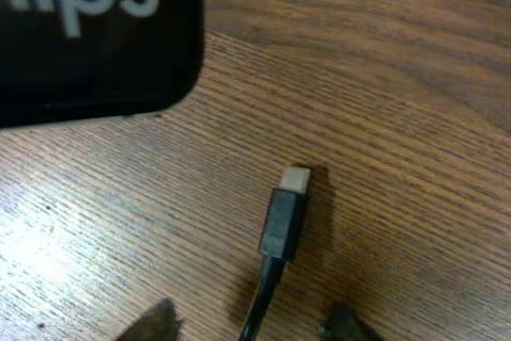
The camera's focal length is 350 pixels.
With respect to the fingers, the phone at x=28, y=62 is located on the left.
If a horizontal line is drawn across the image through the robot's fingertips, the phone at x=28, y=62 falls above it.
